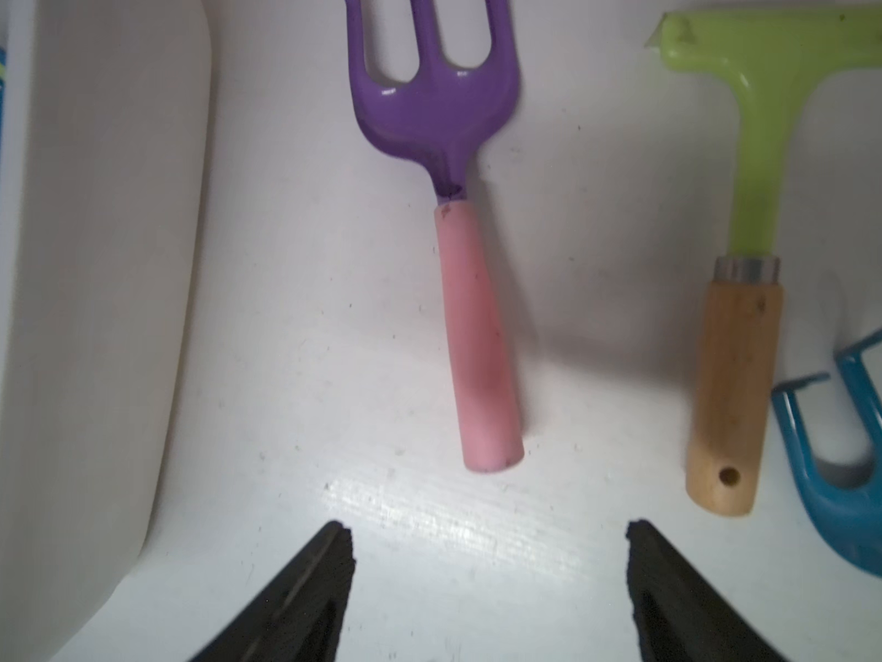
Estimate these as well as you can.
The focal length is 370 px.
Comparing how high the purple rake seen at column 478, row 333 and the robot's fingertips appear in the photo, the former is higher.
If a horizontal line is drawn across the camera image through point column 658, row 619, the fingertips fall above it.
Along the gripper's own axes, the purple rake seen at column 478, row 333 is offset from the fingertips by 0.2 cm to the left, 2.1 cm up and 6.8 cm forward.
